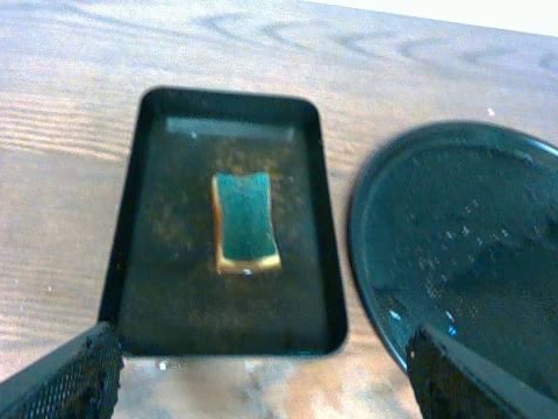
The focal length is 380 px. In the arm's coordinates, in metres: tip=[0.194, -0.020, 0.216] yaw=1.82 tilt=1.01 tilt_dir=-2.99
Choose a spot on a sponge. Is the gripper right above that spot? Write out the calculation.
Sponge: at (241, 192)
Going straight down, the gripper lands at: (219, 406)
Error right in the picture ≈ 0.007 m
Error up in the picture ≈ 0.170 m
Picture right, in the arm's axes = (cos(yaw), sin(yaw)) = (cos(1.82), sin(1.82)) = (-0.247, 0.969)
Picture up, in the arm's axes = (-sin(yaw), cos(yaw)) = (-0.969, -0.247)
Move = error right × picture right + error up × picture up = 0.007 × (-0.247, 0.969) + 0.170 × (-0.969, -0.247) = (-0.166, -0.035) m
Goal = tip + move = (0.194, -0.020) + (-0.166, -0.035) = (0.028, -0.055) m
Distance to move = √((-0.166)² + (-0.035)²) = 0.170 m
Lined up (within 0.02 m)? 0.170 ≥ 0.02, so no
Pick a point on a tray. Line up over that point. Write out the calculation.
Tray: at (184, 310)
Going straight down, the gripper lands at: (219, 406)
Error right in the picture ≈ -0.034 m
Error up in the picture ≈ 0.070 m
Picture right, in the arm's axes = (cos(yaw), sin(yaw)) = (cos(1.82), sin(1.82)) = (-0.247, 0.969)
Picture up, in the arm's axes = (-sin(yaw), cos(yaw)) = (-0.969, -0.247)
Move = error right × picture right + error up × picture up = -0.034 × (-0.247, 0.969) + 0.070 × (-0.969, -0.247) = (-0.059, -0.050) m
Goal = tip + move = (0.194, -0.020) + (-0.059, -0.050) = (0.135, -0.070) m
Distance to move = √((-0.059)² + (-0.050)²) = 0.077 m
Lined up already (within 0.02 m)? 0.077 ≥ 0.02, so no
